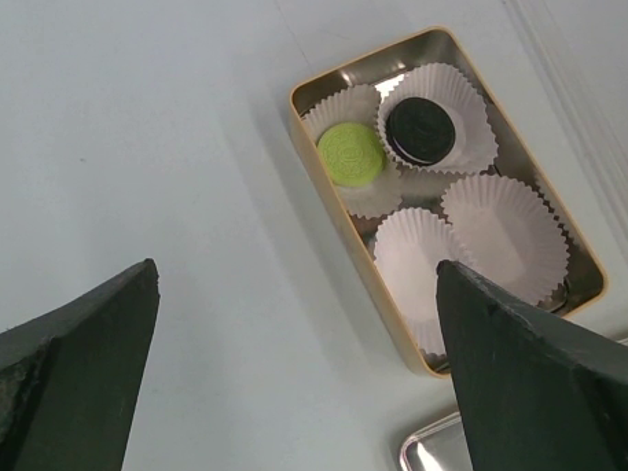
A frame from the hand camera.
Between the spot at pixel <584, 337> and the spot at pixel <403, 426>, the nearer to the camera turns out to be the spot at pixel <584, 337>.
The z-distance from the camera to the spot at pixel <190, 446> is 32.0 centimetres.
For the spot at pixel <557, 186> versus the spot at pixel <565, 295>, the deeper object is the spot at pixel <557, 186>.
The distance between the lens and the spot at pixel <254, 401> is 32.7 centimetres.
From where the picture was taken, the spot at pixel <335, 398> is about 32.8 centimetres away.
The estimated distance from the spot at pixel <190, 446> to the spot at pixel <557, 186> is 28.8 centimetres.
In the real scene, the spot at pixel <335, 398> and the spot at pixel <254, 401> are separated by 4.9 centimetres, point to point.
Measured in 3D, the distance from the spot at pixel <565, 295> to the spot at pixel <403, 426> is 12.2 centimetres.
